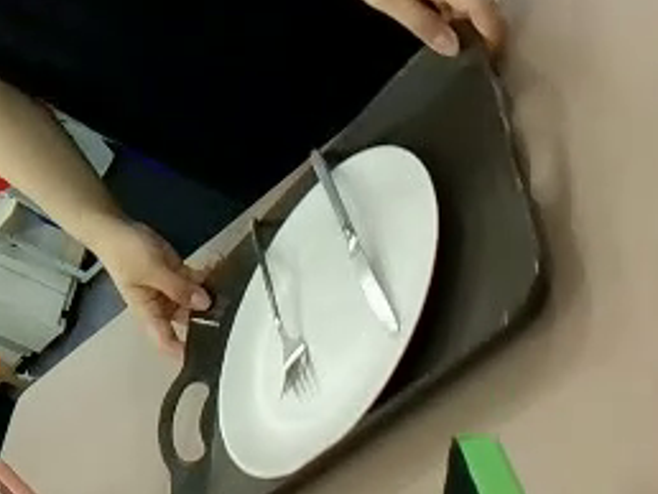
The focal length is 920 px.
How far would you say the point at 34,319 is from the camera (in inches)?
178.68

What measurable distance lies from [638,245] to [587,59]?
0.506 feet

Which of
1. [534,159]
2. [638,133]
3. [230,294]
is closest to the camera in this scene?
[638,133]

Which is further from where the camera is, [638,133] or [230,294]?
[230,294]

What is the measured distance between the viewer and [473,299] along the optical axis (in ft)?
1.81

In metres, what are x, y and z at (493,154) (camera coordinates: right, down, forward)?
(0.107, -0.059, 0.592)

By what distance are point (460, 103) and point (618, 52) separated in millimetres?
138

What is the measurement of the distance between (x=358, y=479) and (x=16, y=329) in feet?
13.97

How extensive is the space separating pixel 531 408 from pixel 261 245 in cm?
38.3

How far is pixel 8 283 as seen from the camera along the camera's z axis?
4.46m

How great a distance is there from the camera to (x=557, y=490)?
441 millimetres

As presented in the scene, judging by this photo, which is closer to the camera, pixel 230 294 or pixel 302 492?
pixel 302 492

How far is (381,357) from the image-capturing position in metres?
0.59

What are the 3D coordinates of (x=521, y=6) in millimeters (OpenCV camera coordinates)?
(145, -176, 660)

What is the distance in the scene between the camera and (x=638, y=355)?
0.44 metres

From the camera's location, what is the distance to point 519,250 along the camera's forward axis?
53.1 centimetres

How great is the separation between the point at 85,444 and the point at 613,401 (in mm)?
737

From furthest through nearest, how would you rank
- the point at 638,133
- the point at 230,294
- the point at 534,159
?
the point at 230,294 > the point at 534,159 > the point at 638,133

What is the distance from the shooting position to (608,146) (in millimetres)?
516

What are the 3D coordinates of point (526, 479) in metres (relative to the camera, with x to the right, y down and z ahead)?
(0.103, 0.119, 0.461)

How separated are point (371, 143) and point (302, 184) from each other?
108mm

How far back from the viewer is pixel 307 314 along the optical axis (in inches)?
27.30
